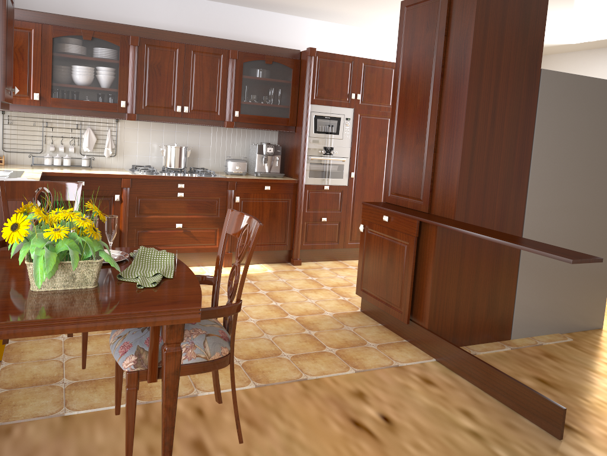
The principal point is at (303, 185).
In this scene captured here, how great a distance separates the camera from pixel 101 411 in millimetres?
2253

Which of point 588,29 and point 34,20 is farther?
point 588,29

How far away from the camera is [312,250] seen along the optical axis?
515 cm

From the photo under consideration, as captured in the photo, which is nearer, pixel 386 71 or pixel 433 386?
pixel 433 386

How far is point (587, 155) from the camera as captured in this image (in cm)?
353

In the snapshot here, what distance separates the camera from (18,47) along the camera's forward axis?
13.1 feet

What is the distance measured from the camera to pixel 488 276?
3.28m

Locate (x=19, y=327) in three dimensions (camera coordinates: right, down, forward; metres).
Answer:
(-0.66, 0.33, 1.23)

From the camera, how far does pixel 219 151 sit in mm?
5215

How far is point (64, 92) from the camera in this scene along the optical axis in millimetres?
4160

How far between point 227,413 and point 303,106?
311 cm

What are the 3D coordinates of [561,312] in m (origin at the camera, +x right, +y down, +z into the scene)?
(1.77, 0.87, 3.61)

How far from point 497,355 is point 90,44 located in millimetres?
3741

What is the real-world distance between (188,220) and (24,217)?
3.17m

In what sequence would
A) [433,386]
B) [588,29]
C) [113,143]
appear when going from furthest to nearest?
[588,29], [113,143], [433,386]

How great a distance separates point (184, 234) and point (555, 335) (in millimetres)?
2998

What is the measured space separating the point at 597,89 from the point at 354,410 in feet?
8.66

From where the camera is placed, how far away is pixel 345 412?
2393 millimetres

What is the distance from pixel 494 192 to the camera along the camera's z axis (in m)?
3.22

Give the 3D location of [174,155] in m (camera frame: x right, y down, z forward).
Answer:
(-1.14, -0.27, 4.65)

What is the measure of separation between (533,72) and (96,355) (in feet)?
9.88

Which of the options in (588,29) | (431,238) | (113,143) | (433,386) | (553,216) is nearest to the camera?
(433,386)

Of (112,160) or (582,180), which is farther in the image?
(112,160)
